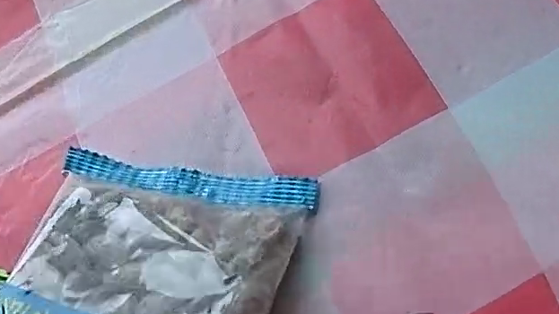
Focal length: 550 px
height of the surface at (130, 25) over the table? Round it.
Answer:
0 cm
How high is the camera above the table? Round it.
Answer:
15 cm
